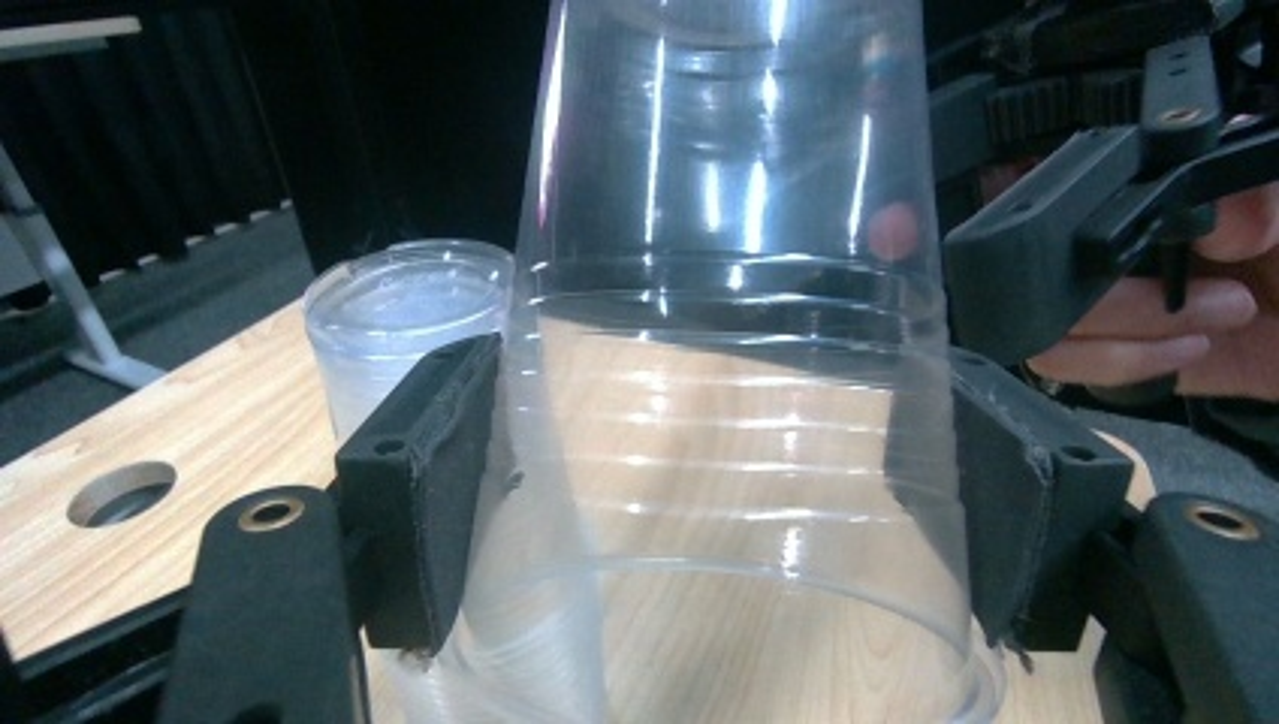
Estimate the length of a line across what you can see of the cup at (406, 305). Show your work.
Actual span: about 5.0 cm
Opposite edges: (319, 366), (493, 246)
Span in pixels = sqrt((493 - 319)^2 + (366 - 246)^2) = 211 px
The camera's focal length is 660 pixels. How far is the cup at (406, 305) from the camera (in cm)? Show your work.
Depth = focal length * actual span / span in pixels = 660 * 5.0 / 211 = 15.6 cm
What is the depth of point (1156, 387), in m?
0.175
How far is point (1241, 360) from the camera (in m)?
0.168
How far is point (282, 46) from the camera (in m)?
1.199
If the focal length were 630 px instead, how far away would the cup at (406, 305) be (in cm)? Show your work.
Depth = focal length * actual span / span in pixels = 630 * 5.0 / 211 = 14.9 cm
